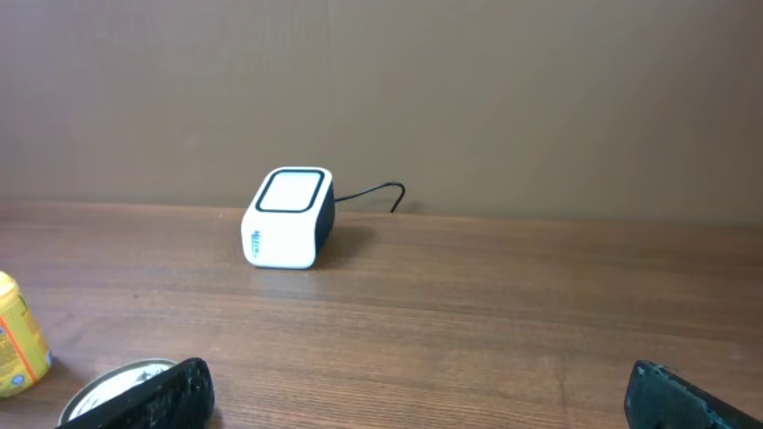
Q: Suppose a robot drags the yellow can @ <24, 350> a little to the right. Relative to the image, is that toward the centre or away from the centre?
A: Toward the centre
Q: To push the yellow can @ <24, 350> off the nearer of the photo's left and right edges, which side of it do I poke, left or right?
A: Right
